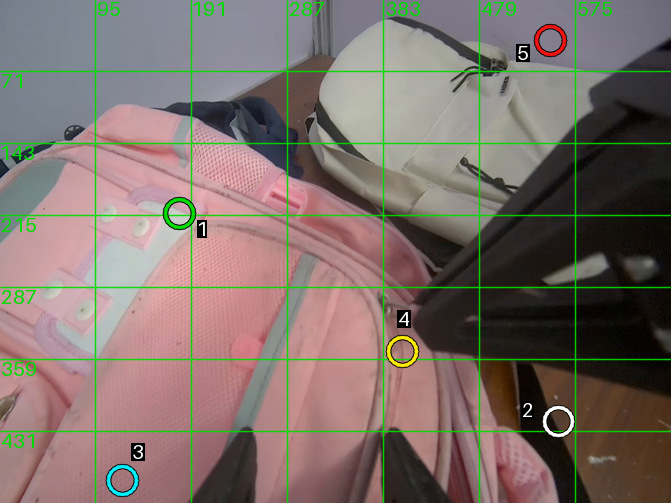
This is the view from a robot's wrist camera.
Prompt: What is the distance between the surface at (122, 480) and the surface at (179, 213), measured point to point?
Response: 0.124 meters

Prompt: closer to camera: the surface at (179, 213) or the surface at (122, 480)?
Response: The surface at (122, 480)

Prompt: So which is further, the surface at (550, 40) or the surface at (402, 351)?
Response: The surface at (550, 40)

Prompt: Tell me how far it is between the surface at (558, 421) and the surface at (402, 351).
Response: 0.170 meters

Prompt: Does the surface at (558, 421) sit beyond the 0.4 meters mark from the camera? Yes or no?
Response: No

